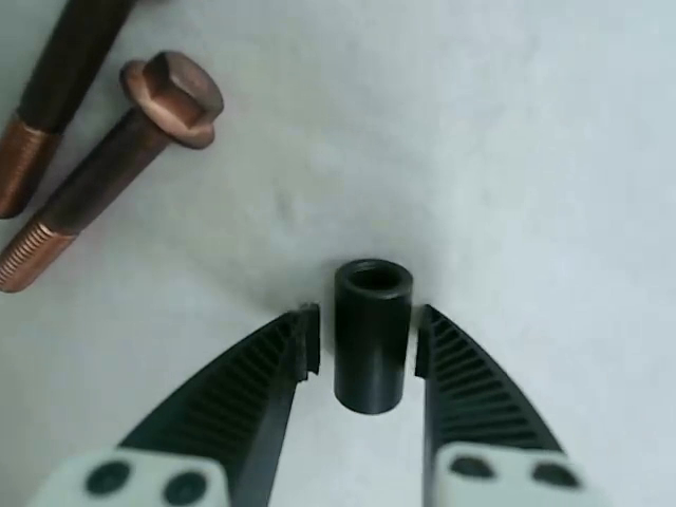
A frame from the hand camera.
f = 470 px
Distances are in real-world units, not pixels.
How long would a straight line from the spot at 453,325 to the spot at 367,487 be? Answer: roughly 0.072 meters
the spot at 453,325 further from lens than the spot at 469,483
Return a boolean. Answer: true
please estimate depth for the spot at 369,72 Answer: roughly 0.099 meters
What is the distance between the spot at 469,483 and the spot at 240,93, measured point to point? Answer: roughly 0.086 meters
